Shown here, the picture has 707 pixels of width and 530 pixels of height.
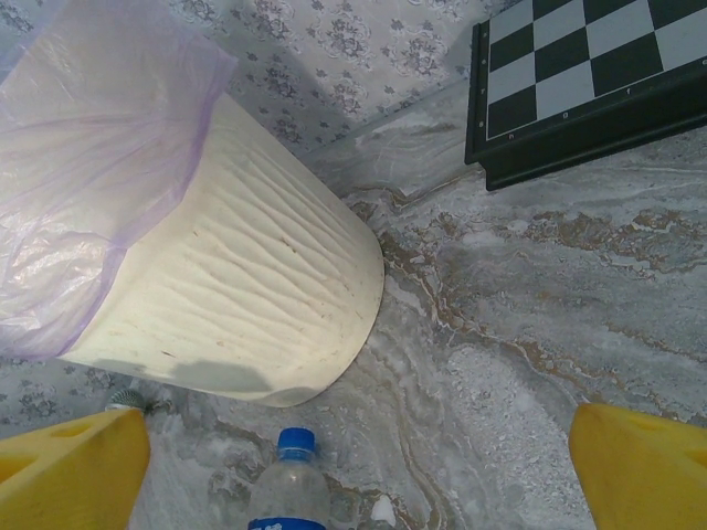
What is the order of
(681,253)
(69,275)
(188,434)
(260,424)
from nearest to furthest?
(69,275), (681,253), (260,424), (188,434)

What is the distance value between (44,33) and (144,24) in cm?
5.9

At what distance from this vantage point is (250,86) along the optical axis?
1.881ft

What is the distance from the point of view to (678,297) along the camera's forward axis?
0.246m

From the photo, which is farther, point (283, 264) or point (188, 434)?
point (188, 434)

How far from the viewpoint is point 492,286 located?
330mm

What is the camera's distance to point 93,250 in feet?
0.712

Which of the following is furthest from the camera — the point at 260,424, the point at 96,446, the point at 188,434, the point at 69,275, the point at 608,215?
the point at 188,434

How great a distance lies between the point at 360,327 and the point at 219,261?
0.497 feet

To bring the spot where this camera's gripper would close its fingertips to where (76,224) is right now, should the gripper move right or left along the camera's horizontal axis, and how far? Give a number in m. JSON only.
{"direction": "left", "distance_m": 0.137}

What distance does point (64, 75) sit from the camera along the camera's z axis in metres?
0.206

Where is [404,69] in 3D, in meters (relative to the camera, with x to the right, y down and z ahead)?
(0.058, -0.230, 0.503)

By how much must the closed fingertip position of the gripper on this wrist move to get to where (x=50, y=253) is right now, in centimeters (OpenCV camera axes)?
(-15.0, -4.1, 11.6)

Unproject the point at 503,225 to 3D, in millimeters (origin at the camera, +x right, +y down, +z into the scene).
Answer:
(120, -32, 350)

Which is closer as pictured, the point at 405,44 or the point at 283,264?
the point at 283,264

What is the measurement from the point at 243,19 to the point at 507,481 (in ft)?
1.698

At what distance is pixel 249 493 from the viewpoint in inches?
15.68

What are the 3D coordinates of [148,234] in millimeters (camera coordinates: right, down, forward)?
(-113, -17, 234)

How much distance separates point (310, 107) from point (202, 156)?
35.9 cm

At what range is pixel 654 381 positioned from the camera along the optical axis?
235 millimetres

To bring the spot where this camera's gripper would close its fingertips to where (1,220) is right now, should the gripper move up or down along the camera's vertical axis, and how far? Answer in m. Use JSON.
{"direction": "up", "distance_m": 0.056}

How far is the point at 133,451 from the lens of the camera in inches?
3.48

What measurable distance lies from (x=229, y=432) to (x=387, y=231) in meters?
0.271

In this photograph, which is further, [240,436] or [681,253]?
[240,436]

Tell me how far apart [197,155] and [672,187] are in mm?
300

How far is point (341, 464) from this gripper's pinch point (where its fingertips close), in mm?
282

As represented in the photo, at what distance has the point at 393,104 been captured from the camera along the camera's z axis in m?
0.552
